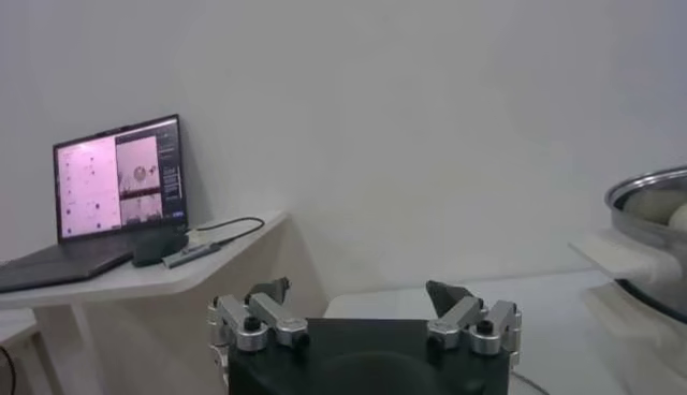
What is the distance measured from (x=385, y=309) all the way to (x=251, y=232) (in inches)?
11.57

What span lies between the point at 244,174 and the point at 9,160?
2.489 feet

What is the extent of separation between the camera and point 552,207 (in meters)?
0.659

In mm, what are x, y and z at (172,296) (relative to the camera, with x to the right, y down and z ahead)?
(-440, 240, 905)

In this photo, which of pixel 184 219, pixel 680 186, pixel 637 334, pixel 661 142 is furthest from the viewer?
pixel 184 219

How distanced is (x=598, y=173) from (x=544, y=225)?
12.9cm

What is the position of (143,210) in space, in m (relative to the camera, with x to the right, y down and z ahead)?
(-0.472, 0.018, 0.829)

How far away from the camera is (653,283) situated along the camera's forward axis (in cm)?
27.1

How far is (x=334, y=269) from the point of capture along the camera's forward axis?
78.7 cm

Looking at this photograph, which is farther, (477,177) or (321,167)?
(321,167)

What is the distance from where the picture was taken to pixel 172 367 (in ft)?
3.058

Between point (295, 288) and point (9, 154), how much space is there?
0.931 m

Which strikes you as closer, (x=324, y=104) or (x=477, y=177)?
(x=477, y=177)

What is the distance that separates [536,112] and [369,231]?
0.390 metres

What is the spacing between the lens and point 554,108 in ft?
2.088

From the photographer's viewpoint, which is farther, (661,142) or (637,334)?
(661,142)

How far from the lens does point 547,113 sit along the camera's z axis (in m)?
0.640

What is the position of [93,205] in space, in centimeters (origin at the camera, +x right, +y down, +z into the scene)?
(-62.1, 0.5, 87.3)

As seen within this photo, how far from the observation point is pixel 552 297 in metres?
0.596

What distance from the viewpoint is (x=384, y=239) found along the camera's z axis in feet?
2.458

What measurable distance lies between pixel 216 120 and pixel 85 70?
40.5 centimetres

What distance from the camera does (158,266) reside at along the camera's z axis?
53.6cm

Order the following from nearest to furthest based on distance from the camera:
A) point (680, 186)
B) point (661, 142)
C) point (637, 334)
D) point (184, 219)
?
point (637, 334), point (680, 186), point (661, 142), point (184, 219)
